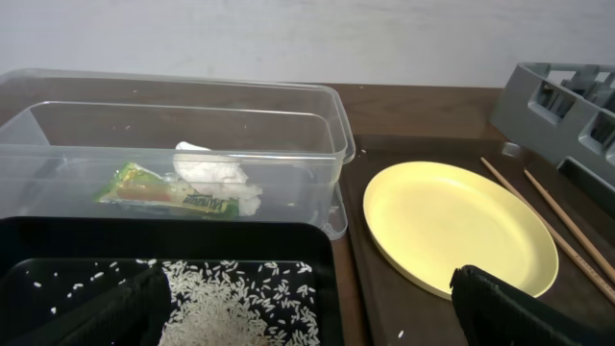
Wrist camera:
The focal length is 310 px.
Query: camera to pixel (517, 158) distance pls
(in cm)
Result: 44.2 centimeters
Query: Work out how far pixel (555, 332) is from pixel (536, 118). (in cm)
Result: 49.5 centimeters
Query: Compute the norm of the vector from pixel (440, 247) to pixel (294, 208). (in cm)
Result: 14.7 centimeters
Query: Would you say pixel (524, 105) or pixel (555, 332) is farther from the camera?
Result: pixel (524, 105)
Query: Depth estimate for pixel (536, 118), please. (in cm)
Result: 44.9 centimeters
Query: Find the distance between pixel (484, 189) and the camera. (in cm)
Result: 36.1 centimeters
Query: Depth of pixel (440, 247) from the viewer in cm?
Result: 30.2 centimeters
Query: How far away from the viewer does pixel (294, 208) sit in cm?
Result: 28.7 centimeters
